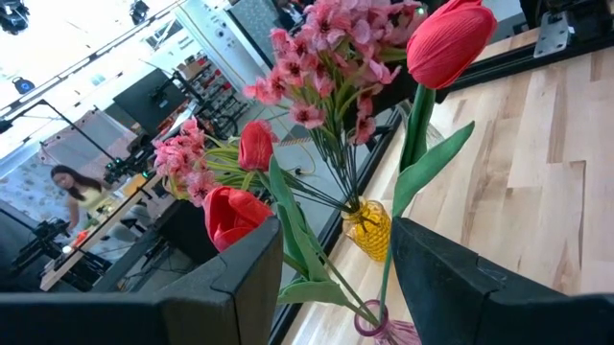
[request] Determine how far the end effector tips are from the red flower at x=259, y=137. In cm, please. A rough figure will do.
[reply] 18 cm
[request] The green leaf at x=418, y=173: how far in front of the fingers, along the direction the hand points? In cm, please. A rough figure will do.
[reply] 8 cm
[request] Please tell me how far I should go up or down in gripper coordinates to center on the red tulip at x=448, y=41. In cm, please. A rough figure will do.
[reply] 6 cm up
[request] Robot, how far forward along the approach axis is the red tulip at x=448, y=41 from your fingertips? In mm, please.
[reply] 57 mm
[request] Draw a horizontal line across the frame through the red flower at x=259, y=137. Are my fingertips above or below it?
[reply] Below
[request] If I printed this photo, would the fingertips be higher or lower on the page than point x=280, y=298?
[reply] Higher
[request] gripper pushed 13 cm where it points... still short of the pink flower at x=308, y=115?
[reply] Yep
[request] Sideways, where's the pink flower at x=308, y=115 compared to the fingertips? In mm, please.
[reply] 12 mm left
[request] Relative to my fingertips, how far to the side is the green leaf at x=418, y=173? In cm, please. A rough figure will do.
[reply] 6 cm right
